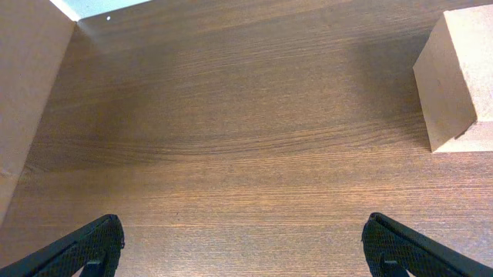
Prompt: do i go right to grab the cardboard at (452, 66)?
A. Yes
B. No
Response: A

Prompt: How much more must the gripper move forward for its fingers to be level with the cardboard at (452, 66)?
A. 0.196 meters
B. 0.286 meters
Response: A

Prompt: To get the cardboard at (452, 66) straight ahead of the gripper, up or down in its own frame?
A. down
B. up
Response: B

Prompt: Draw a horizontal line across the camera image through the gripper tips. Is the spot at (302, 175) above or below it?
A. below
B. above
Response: B

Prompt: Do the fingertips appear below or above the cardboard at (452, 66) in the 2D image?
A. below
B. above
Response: A

